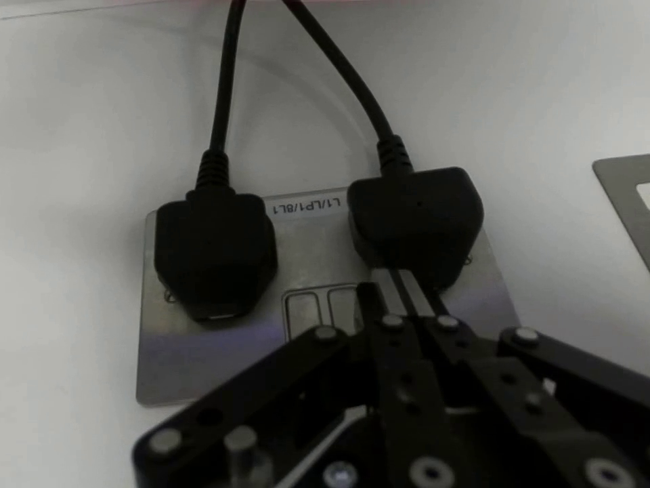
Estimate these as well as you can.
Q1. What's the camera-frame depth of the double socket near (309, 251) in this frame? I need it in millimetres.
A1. 198

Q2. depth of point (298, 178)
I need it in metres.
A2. 0.219

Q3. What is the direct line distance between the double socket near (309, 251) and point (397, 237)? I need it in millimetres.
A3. 42

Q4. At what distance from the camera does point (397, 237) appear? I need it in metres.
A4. 0.173

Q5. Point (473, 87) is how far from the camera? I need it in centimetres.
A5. 24.7

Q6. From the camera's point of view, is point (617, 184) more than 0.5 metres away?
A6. No.

